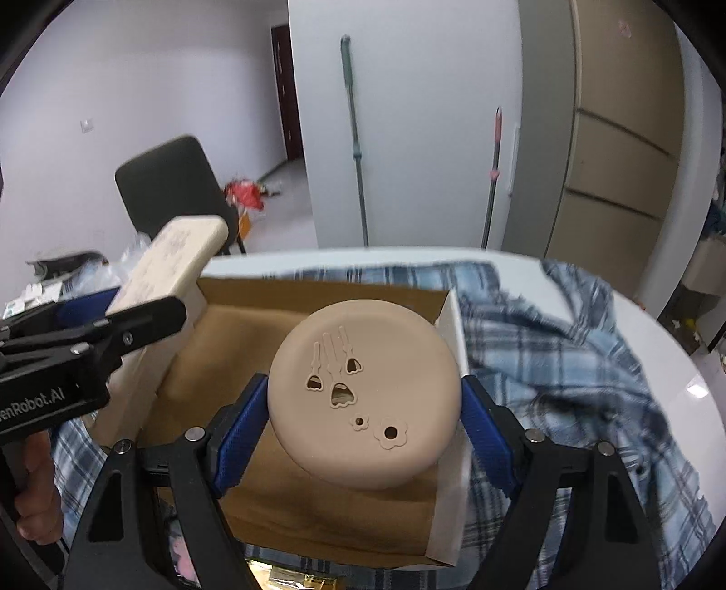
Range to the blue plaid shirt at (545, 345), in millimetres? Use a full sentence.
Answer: Seen from the camera, the blue plaid shirt at (545, 345) lies at a depth of 172 mm.
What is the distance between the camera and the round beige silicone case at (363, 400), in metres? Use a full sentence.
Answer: Looking through the camera, the round beige silicone case at (363, 400) is about 0.100 m away.
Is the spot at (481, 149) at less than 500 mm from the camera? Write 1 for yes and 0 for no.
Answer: 0
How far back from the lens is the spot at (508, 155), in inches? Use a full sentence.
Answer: From the lens, the spot at (508, 155) is about 38.1 in away.
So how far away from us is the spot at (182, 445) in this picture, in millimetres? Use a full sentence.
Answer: From the lens, the spot at (182, 445) is about 63 mm away.
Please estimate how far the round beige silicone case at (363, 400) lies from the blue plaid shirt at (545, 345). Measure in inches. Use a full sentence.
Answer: The real-world distance between the round beige silicone case at (363, 400) and the blue plaid shirt at (545, 345) is approximately 6.0 in.
